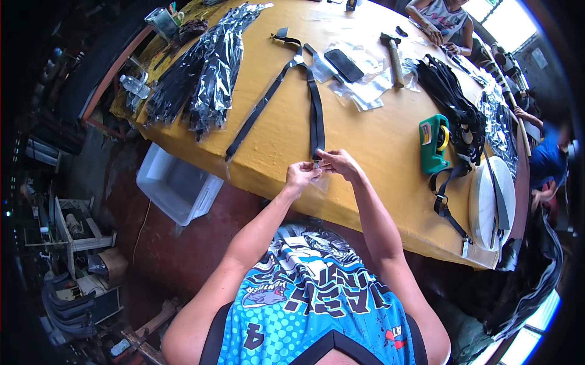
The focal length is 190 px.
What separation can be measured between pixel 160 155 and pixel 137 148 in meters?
0.546

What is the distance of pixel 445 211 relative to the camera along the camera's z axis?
0.533 m

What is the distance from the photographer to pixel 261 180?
596mm

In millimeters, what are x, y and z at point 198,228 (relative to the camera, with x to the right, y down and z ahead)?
(-743, 318, 1281)

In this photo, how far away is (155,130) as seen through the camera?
1.895 feet

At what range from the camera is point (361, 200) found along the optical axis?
0.421 m

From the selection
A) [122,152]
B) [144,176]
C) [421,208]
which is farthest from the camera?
[122,152]

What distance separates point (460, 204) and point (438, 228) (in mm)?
148

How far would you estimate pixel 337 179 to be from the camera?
1.810 ft

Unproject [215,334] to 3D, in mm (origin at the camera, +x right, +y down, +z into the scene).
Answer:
(-86, 160, 142)

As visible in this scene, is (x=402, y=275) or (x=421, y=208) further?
(x=421, y=208)

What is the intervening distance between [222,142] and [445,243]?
0.912m

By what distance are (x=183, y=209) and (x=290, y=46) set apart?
1.156 m

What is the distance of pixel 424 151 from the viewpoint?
52.8cm

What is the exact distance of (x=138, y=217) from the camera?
3.873 ft

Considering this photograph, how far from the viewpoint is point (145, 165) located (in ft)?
3.154

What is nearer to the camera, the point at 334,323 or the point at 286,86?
the point at 334,323

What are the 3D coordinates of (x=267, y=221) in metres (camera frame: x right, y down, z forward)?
(-0.061, 0.076, 0.410)

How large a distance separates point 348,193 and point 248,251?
13.44 inches

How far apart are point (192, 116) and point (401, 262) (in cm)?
73.3

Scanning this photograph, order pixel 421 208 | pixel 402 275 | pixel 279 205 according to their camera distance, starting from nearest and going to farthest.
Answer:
pixel 402 275, pixel 279 205, pixel 421 208

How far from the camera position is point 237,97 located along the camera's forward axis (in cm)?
58.0

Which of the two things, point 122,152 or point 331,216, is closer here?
point 331,216
